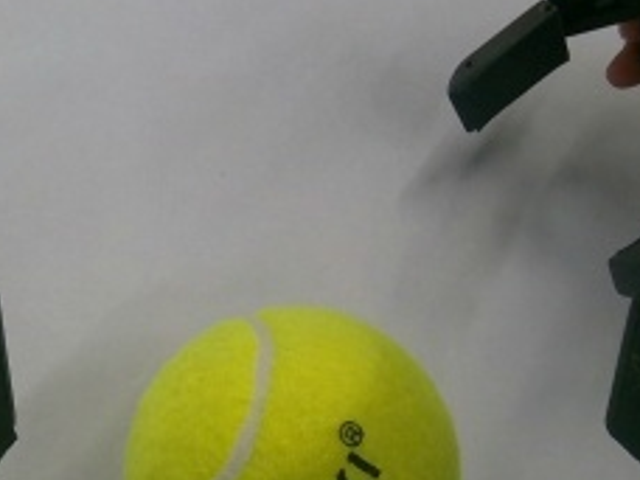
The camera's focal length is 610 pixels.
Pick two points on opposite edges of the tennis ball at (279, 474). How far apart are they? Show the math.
True size ~ 6.0 cm
Edge pixels: (124, 474), (458, 474)
Size in the image = 458 - 124 = 334 px
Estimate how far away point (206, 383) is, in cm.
10.6
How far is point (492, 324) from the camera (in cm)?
20.4
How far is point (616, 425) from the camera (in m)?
0.093
